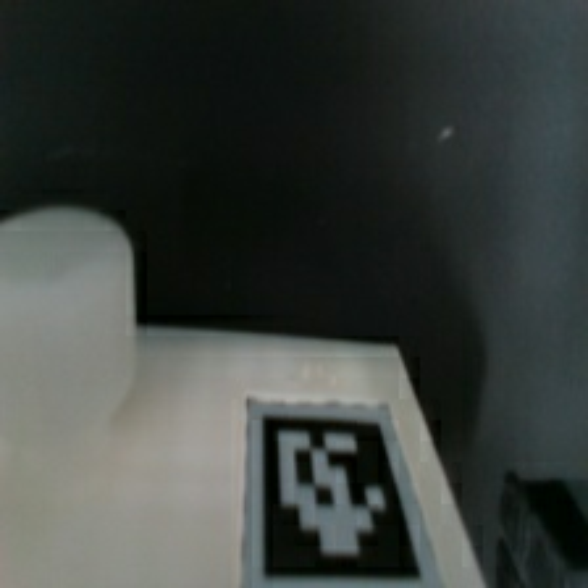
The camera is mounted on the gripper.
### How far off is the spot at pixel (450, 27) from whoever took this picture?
about 7.4 centimetres

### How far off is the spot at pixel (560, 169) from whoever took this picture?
about 8.2 centimetres

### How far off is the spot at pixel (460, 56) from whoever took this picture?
about 7.6 centimetres

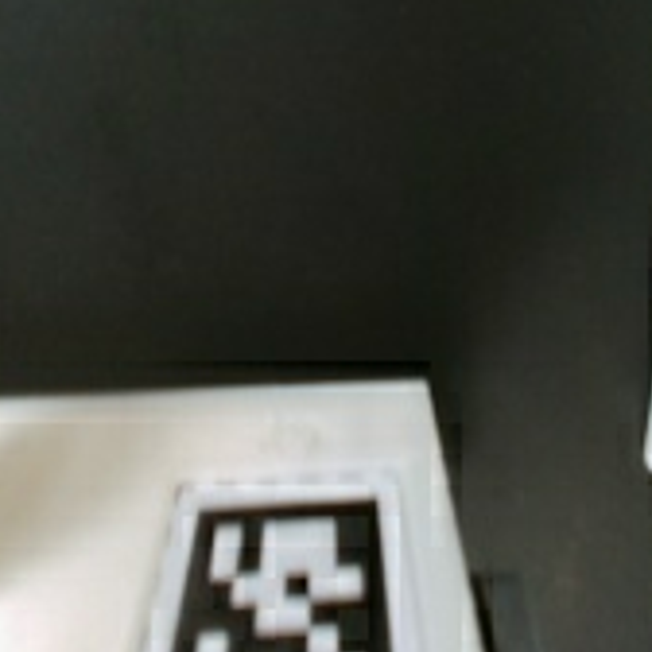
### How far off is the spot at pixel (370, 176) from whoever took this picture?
about 9.2 centimetres

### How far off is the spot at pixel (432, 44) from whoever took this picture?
about 8.8 centimetres

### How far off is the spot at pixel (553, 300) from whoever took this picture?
about 9.5 centimetres

